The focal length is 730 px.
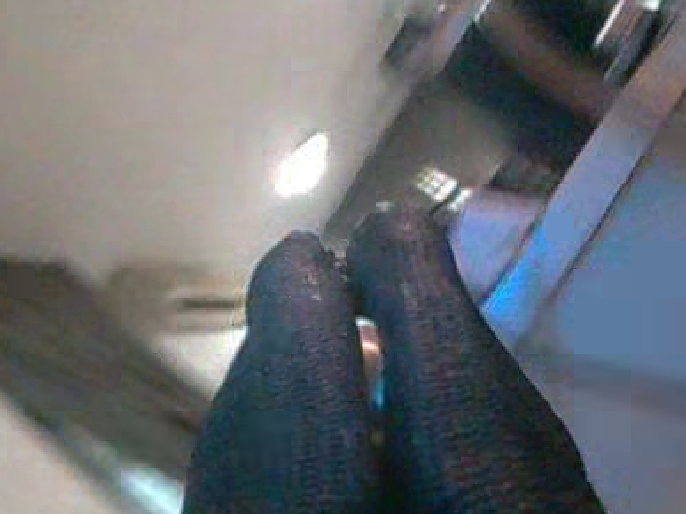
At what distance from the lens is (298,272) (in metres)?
0.082

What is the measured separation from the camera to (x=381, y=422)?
0.070 metres

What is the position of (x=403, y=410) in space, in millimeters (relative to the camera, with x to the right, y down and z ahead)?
(5, 14, 68)

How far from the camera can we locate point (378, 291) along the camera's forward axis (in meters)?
0.082

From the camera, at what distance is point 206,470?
0.209ft

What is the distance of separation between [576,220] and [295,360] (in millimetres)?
473

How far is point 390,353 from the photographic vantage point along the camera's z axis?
0.074 m

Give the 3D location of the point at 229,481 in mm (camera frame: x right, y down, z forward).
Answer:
(-10, 19, 62)

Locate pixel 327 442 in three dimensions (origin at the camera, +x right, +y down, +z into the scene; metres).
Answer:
(-0.002, 0.016, 0.062)

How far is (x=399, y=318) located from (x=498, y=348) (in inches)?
0.41

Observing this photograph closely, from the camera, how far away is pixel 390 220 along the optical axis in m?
0.089

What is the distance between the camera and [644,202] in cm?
51.2

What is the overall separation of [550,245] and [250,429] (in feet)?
1.549

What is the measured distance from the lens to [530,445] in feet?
0.208

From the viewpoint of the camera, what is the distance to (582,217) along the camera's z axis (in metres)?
0.509

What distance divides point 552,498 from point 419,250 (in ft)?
0.103
